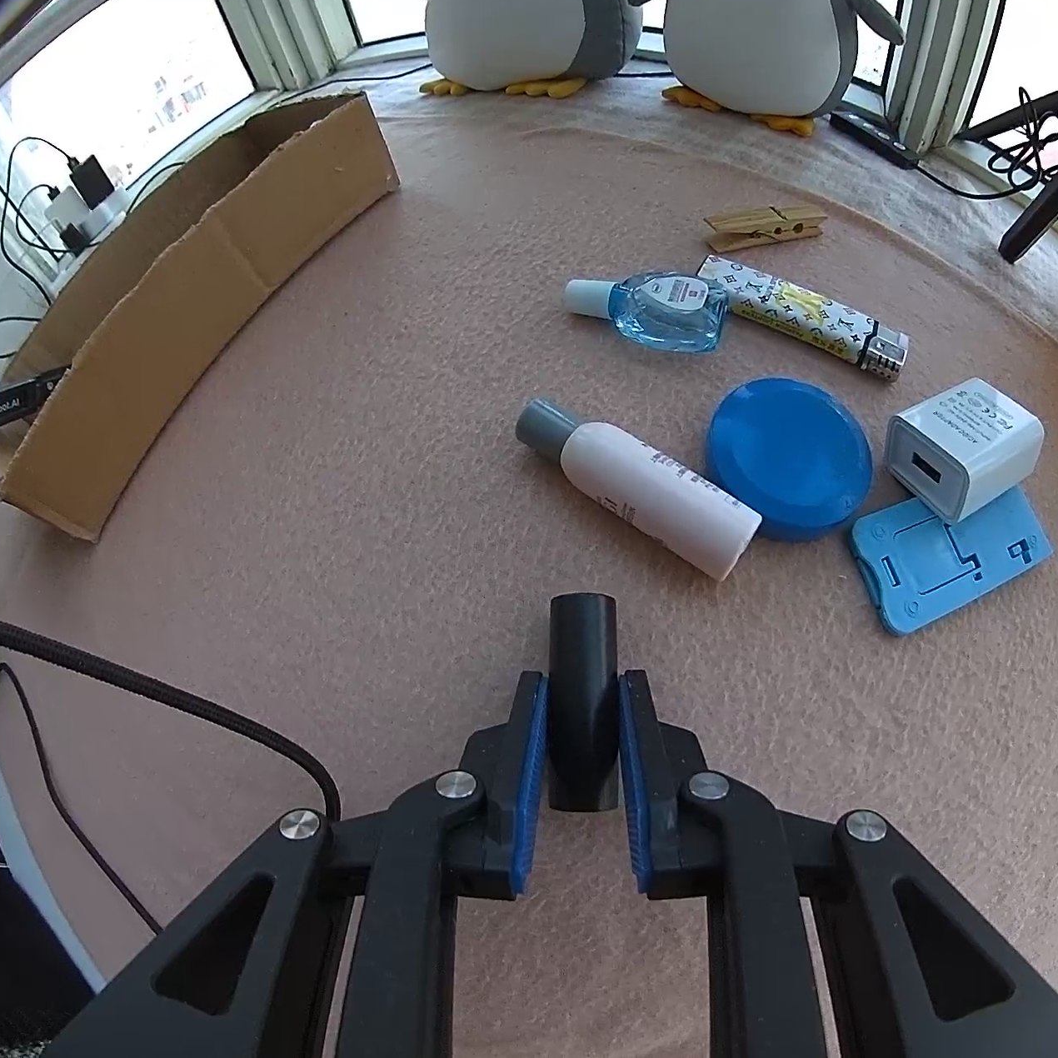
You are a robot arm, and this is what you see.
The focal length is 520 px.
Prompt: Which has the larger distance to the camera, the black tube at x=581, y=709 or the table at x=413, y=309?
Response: As for the black tube at x=581, y=709 and the table at x=413, y=309, the farther away is the table.

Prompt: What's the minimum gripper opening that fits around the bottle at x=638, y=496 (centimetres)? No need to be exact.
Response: A grasp on the bottle at x=638, y=496 requires a jaw opening of about 2 cm.

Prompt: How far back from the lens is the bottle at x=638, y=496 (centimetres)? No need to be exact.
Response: The bottle at x=638, y=496 lies at roughly 13 cm from the camera.

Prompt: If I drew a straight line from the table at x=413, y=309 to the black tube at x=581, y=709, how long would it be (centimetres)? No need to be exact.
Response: In the real scene, the table at x=413, y=309 and the black tube at x=581, y=709 are separated by 16 cm, point to point.

